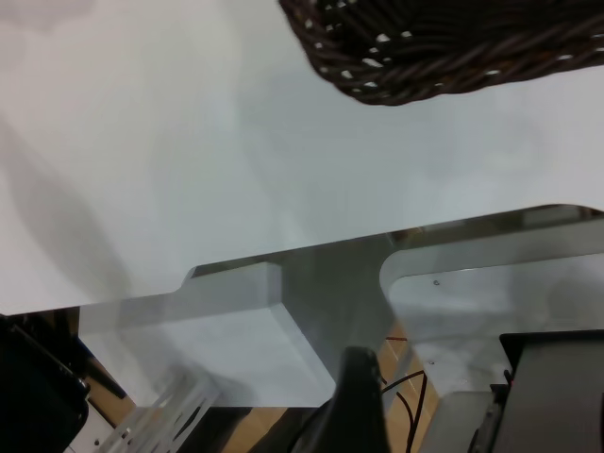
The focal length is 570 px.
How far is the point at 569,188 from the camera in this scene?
1.052ft

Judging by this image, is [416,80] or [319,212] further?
[319,212]

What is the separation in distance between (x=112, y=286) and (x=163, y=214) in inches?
6.66

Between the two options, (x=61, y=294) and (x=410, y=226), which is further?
(x=61, y=294)

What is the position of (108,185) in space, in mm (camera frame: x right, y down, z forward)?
(-176, -43, 537)

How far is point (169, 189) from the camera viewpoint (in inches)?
19.53

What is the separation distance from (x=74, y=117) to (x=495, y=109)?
0.36 m

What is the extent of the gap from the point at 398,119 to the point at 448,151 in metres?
0.04

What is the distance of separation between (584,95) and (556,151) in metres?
0.03

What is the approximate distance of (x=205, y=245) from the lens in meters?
0.52

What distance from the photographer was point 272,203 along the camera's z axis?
443 mm

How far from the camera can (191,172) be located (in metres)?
0.47

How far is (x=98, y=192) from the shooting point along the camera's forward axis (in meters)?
0.55

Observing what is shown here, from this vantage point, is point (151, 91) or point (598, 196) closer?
point (598, 196)

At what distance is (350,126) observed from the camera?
1.207 feet

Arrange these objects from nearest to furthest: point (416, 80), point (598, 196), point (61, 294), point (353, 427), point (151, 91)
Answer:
1. point (353, 427)
2. point (416, 80)
3. point (598, 196)
4. point (151, 91)
5. point (61, 294)

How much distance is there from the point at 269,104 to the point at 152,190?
0.17m

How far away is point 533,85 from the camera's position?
0.30 m

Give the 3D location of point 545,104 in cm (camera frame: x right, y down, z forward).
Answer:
(12.9, -6.6, 30.2)

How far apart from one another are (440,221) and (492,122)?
7.8 centimetres

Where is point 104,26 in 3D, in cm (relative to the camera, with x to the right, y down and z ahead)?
(-14.1, -15.0, 42.4)

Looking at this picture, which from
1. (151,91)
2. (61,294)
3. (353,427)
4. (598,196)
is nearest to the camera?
(353,427)

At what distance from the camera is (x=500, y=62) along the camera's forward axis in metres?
0.21
